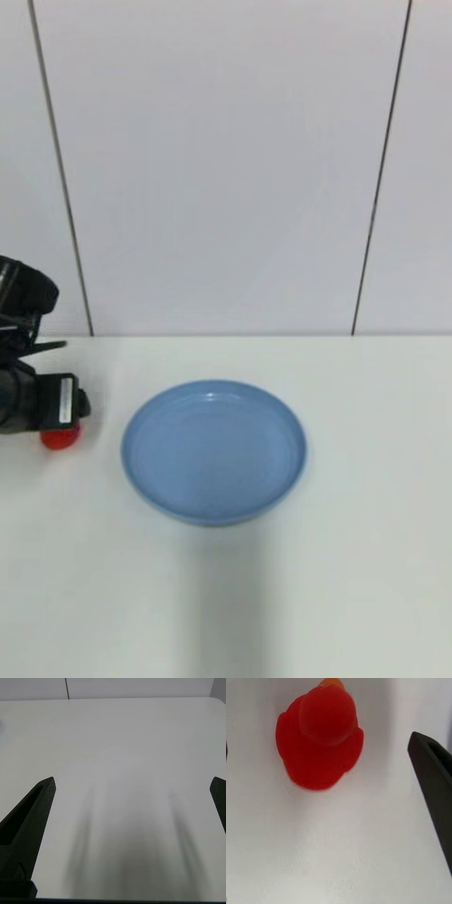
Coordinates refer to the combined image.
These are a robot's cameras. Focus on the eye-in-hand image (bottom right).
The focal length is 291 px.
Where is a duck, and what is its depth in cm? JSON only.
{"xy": [320, 734], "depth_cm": 13.0}
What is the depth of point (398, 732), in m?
0.170
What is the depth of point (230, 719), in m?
0.167
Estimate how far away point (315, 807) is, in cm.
16.8
